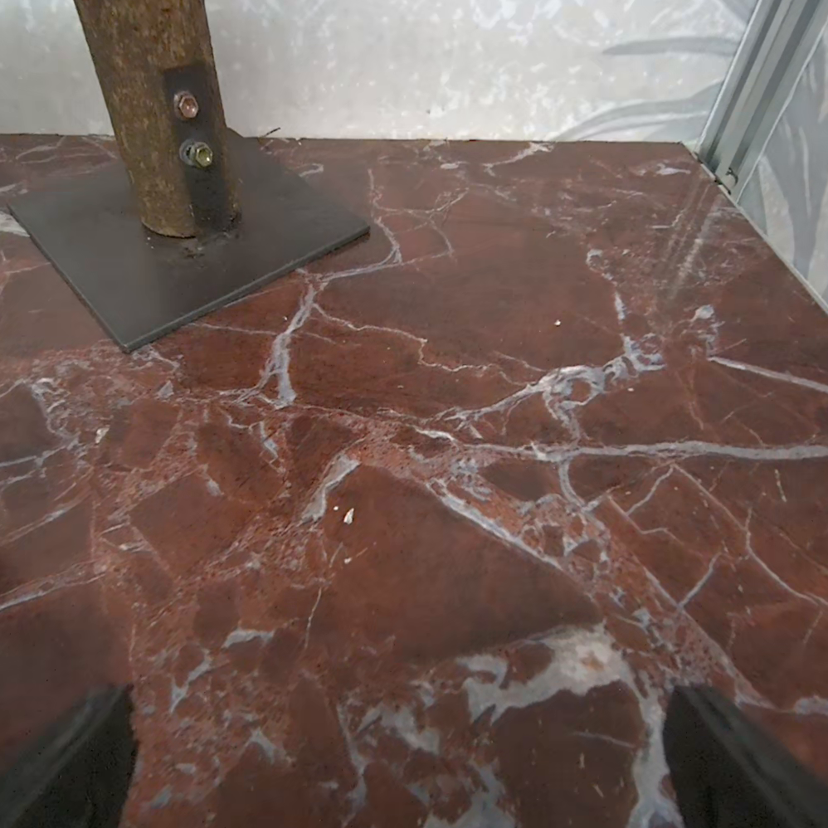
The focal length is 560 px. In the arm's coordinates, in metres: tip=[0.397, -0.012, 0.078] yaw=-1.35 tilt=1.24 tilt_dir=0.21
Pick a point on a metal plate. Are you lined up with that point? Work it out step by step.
Metal plate: pixel (206, 256)
Going straight down, the gripper lands at: (392, 803)
Error right in the picture ~ -0.099 m
Error up in the picture ~ 0.214 m
Picture right, in the arm's axes = (cos(yaw), sin(yaw)) = (cos(-1.35), sin(-1.35)) = (0.219, -0.976)
Picture up, in the arm's axes = (-sin(yaw), cos(yaw)) = (0.976, 0.219)
Move = error right * picture right + error up * picture up = -0.099 * (0.219, -0.976) + 0.214 * (0.976, 0.219) = (0.187, 0.143) m
Goal = tip + move = (0.397, -0.012) + (0.187, 0.143) = (0.584, 0.131) m
Distance to move = sqrt(0.187**2 + 0.143**2) = 0.235 m
Lined up (within 0.02 m)? 0.235 >= 0.02, so no
